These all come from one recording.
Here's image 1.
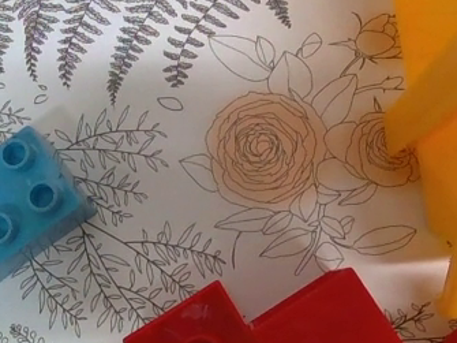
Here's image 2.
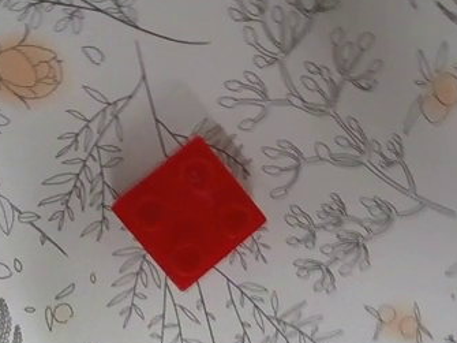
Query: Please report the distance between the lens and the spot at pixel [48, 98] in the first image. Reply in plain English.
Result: The camera sees the spot at pixel [48, 98] in the first image at a depth of 18.6 centimeters.
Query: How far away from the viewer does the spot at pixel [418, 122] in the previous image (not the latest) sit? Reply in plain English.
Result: The z-distance from the camera to the spot at pixel [418, 122] in the previous image (not the latest) is 15.4 centimeters.
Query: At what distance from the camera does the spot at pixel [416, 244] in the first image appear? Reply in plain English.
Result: The depth at the spot at pixel [416, 244] in the first image is 17.3 centimeters.
